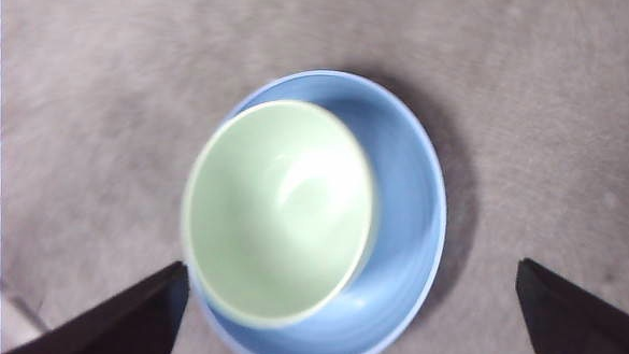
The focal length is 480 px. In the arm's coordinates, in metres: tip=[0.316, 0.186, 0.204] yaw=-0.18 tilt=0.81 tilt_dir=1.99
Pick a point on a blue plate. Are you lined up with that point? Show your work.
Blue plate: pixel (361, 322)
Where the gripper would land if it went straight down: (515, 288)
Gap right in the image ≈ -0.093 m
Gap up in the image ≈ -0.021 m
Image right, in the arm's axes = (cos(yaw), sin(yaw)) = (cos(-0.18), sin(-0.18)) = (0.984, -0.179)
Image up, in the arm's axes = (-sin(yaw), cos(yaw)) = (0.179, 0.984)
Move = gap right × image right + gap up × image up = -0.093 × (0.984, -0.179) + (-0.021) × (0.179, 0.984) = (-0.095, -0.004) m
Target = tip + move = (0.316, 0.186) + (-0.095, -0.004) = (0.221, 0.182) m
Length of the move = √((-0.095)² + (-0.004)²) = 0.095 m
Lined up (within 0.02 m)? 0.095 ≥ 0.02, so no
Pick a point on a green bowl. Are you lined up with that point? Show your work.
Green bowl: pixel (277, 207)
Where the gripper would land if it went straight down: (515, 288)
Gap right in the image ≈ -0.154 m
Gap up in the image ≈ 0.055 m
Image right, in the arm's axes = (cos(yaw), sin(yaw)) = (cos(-0.18), sin(-0.18)) = (0.984, -0.179)
Image up, in the arm's axes = (-sin(yaw), cos(yaw)) = (0.179, 0.984)
Move = gap right × image right + gap up × image up = -0.154 × (0.984, -0.179) + 0.055 × (0.179, 0.984) = (-0.142, 0.082) m
Target = tip + move = (0.316, 0.186) + (-0.142, 0.082) = (0.174, 0.268) m
Length of the move = √((-0.142)² + 0.082²) = 0.164 m
Lined up (within 0.02 m)? 0.164 ≥ 0.02, so no
